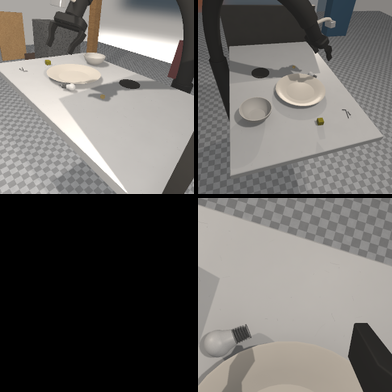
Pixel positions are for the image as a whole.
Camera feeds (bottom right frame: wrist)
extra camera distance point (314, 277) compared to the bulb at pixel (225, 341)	5.0 cm
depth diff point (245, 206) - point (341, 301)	93.7 cm
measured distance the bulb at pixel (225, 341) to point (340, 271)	15.6 cm
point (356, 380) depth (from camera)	25.6 cm
